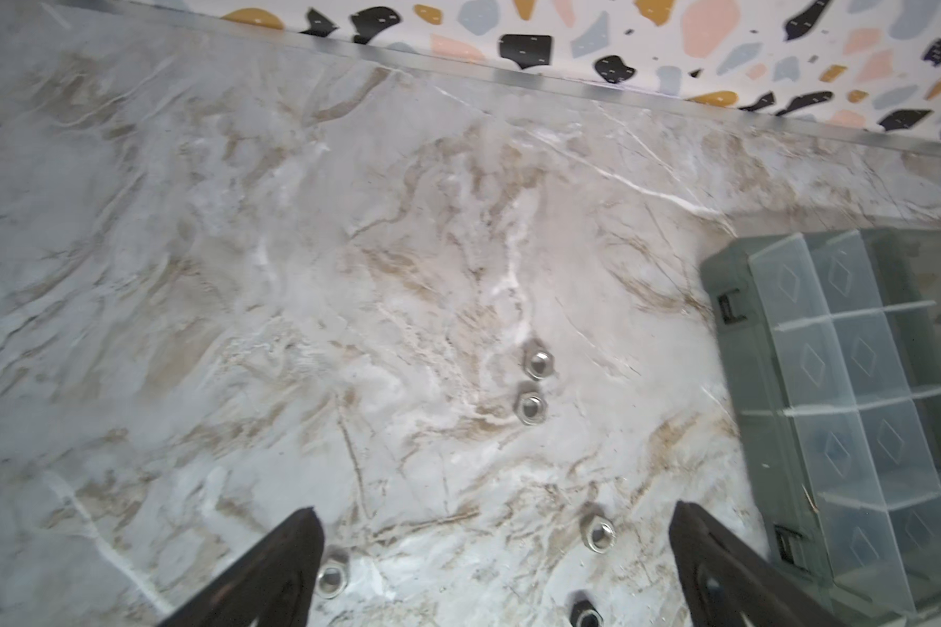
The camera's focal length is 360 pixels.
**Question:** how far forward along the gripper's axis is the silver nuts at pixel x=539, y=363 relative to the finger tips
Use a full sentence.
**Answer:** Measured along the approach axis, the fingertips are short of the silver nuts at pixel x=539, y=363 by 19.5 cm.

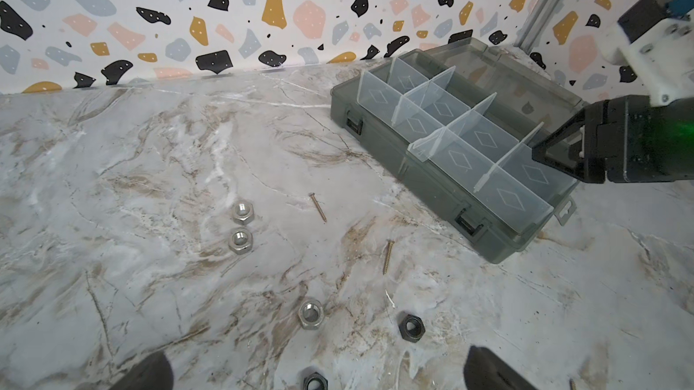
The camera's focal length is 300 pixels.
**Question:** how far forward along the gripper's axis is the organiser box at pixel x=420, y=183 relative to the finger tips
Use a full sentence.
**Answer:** Measured along the approach axis, the fingertips are short of the organiser box at pixel x=420, y=183 by 27.9 cm.

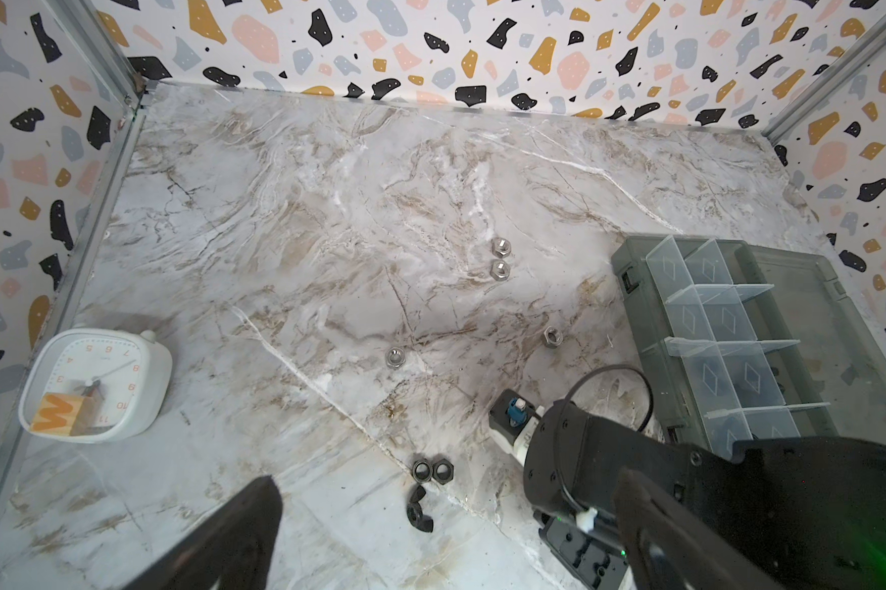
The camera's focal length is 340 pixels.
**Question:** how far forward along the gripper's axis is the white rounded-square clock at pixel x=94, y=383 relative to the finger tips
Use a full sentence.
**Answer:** Measured along the approach axis, the fingertips are short of the white rounded-square clock at pixel x=94, y=383 by 18.7 cm.

